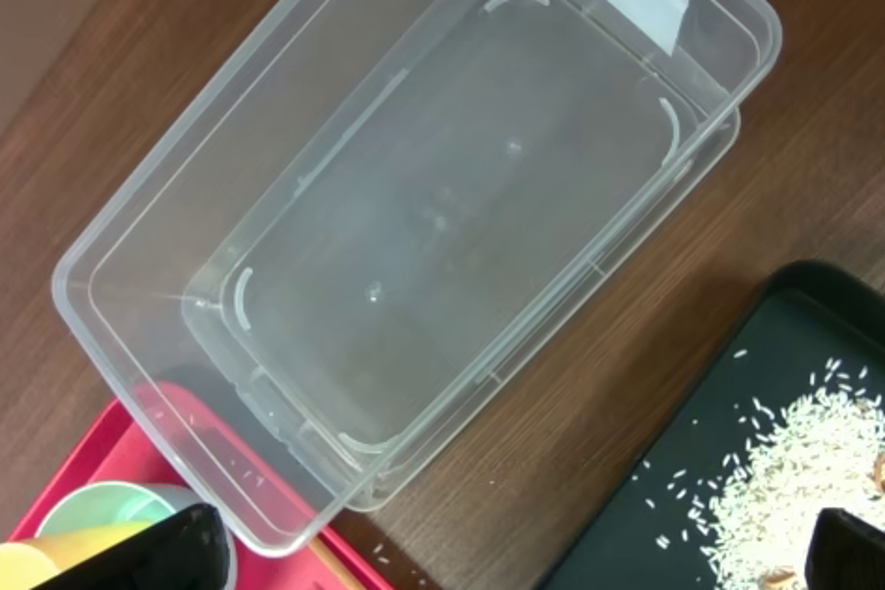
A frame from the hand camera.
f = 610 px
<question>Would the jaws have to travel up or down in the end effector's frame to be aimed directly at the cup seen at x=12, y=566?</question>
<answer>down</answer>
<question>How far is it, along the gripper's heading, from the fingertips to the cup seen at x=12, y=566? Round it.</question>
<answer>15 cm</answer>
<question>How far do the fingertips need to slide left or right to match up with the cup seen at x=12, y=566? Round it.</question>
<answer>left by 25 cm</answer>
